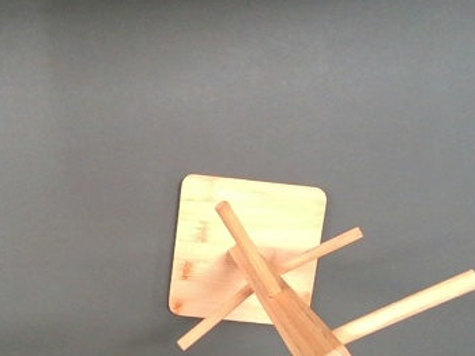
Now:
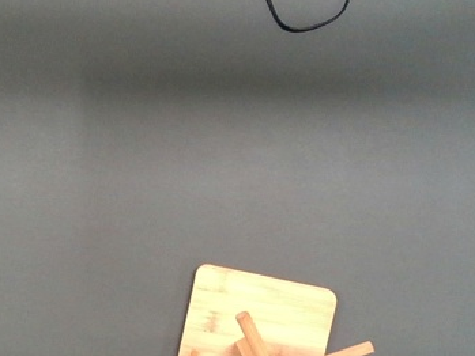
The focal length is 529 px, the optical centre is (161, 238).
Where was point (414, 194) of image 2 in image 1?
[399, 81]
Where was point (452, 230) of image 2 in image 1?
[440, 114]
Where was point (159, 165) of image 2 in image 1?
[133, 76]
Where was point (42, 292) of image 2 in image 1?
[30, 220]
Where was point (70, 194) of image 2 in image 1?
[45, 118]
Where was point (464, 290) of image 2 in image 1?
[455, 174]
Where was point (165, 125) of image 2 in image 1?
[134, 34]
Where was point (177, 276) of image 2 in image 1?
[163, 190]
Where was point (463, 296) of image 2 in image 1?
[454, 182]
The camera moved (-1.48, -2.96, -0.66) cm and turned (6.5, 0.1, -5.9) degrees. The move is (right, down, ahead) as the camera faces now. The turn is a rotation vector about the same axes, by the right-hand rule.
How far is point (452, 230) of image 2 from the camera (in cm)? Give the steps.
In image 1: (440, 114)
Lens distortion: small
With the camera's turn undone = (440, 114) rotated by (-6.5, -0.1, 5.9) degrees = (442, 204)
Shift in y = 204 - 230 = -26 px
Pixels from centre = 204 - 238 = -34 px
Depth = (focal length * move down - pixels from centre * move ahead) / shift = (529 * (-2.96) - (-34) * (-0.66)) / (-26) = (-1565.84 - 22.44) / (-26) = -1588.28 / (-26) = 61.1 cm
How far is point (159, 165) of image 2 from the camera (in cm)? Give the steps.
In image 1: (133, 76)
Lens distortion: small
With the camera's turn undone = (133, 76) rotated by (-6.5, -0.1, 5.9) degrees = (146, 138)
Shift in y = 138 - 165 = -27 px
Pixels from centre = 138 - 238 = -100 px
Depth = (focal length * move down - pixels from centre * move ahead) / shift = (529 * (-2.96) - (-100) * (-0.66)) / (-27) = (-1565.84 - 66) / (-27) = -1631.84 / (-27) = 60.4 cm
